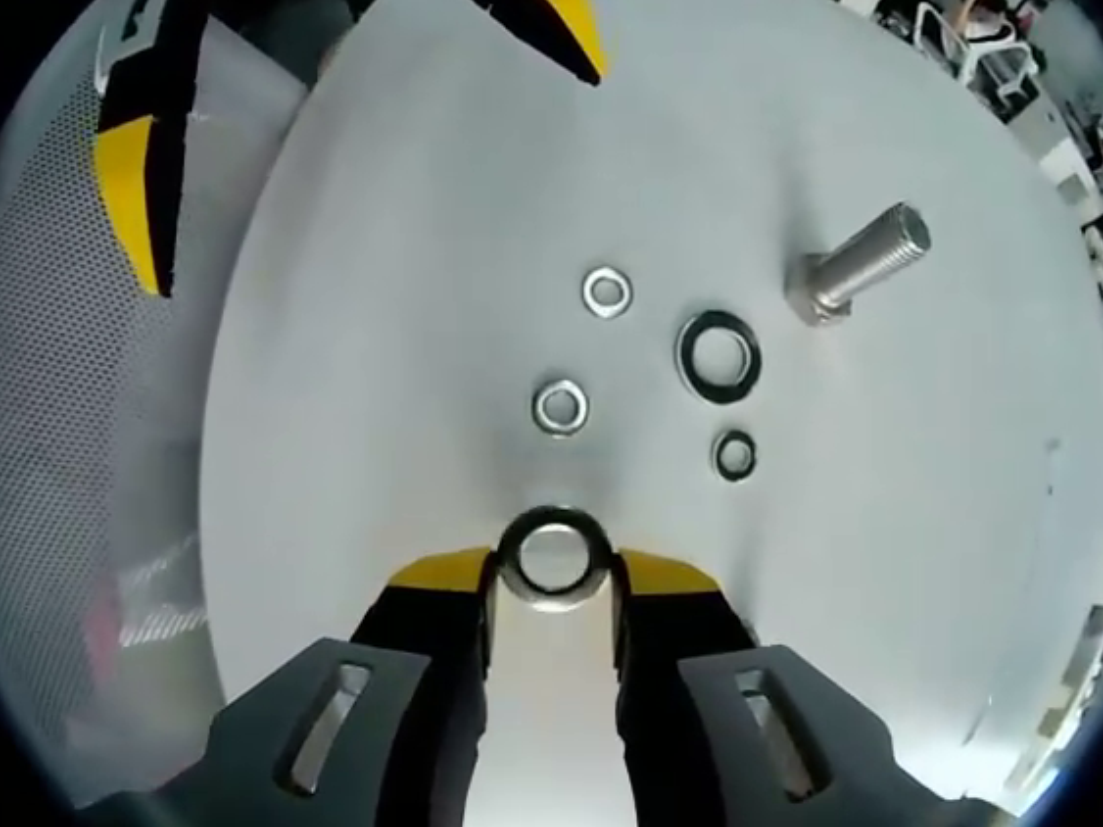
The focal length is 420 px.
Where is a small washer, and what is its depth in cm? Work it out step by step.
Location: (606, 275)
Opposite edges: (582, 292), (631, 292)
Apparent size = 631 - 582 = 49 px
True size ≈ 1.8 cm
Depth = focal length * true size / apparent size = 420 * 1.8 / 49 = 15.4 cm
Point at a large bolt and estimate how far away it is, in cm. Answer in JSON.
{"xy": [823, 281], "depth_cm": 12.8}
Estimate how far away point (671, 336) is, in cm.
14.5
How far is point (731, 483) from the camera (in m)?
0.135
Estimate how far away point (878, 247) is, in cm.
9.6
